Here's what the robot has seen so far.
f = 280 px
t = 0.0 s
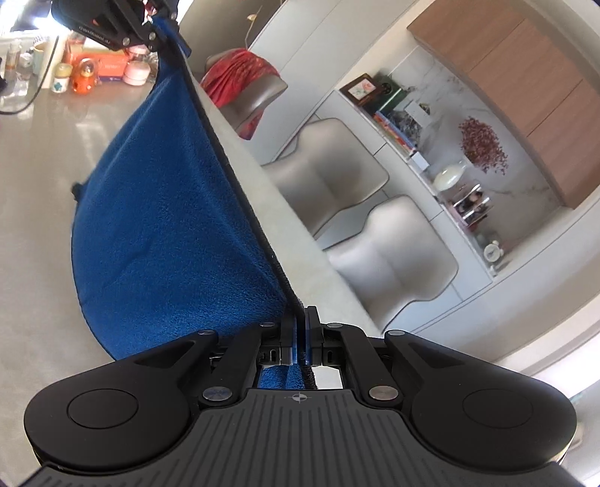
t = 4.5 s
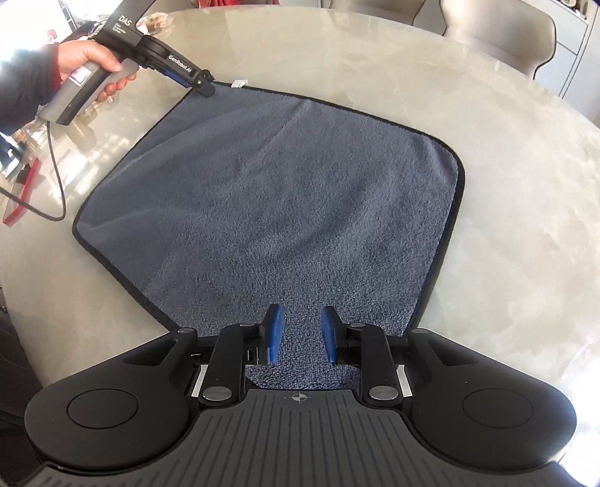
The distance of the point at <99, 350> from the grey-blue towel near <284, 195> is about 225mm.
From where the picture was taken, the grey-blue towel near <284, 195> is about 237mm away.
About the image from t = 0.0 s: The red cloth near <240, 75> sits 1106mm from the camera.
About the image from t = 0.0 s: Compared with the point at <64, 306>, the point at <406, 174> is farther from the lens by 923mm.
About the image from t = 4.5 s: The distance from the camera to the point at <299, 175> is 246mm.
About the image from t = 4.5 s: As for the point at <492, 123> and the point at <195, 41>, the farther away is the point at <195, 41>.
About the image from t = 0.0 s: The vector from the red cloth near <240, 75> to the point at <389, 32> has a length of 785mm.
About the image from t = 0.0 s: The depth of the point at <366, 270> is 1188mm.
